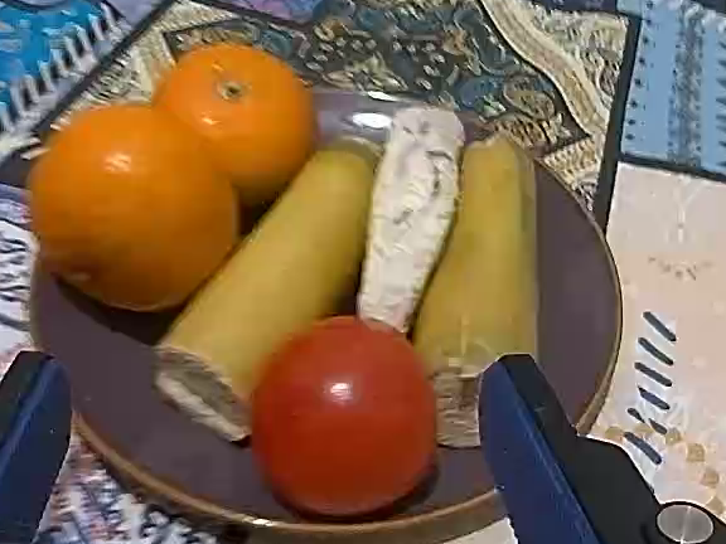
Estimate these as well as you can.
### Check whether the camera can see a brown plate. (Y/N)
Y.

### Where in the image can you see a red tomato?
(347, 417)

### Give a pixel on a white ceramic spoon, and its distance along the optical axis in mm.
I'd need a view that shows the white ceramic spoon, and this one doesn't.

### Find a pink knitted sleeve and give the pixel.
I don't see the pink knitted sleeve anywhere in the frame.

